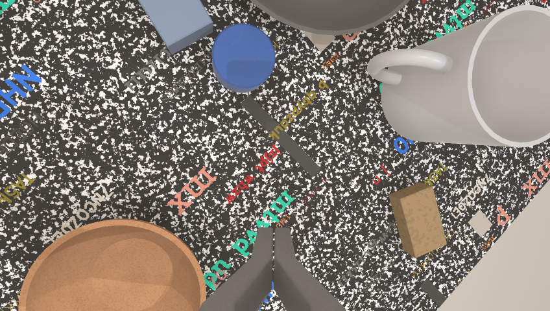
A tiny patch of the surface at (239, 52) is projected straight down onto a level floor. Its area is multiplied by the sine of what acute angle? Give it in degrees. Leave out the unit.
90
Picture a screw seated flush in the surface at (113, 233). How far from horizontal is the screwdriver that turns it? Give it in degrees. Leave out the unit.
37
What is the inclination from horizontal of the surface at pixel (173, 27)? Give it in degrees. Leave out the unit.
0
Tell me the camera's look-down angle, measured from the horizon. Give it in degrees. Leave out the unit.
77
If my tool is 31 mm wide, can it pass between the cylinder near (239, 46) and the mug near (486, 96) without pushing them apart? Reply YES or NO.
YES
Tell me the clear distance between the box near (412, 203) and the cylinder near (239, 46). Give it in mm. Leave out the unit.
149
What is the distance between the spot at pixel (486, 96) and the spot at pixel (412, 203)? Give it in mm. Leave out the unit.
108
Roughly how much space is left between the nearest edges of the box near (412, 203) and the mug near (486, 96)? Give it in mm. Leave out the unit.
37
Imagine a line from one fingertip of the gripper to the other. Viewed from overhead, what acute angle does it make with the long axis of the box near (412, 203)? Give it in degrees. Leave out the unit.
71
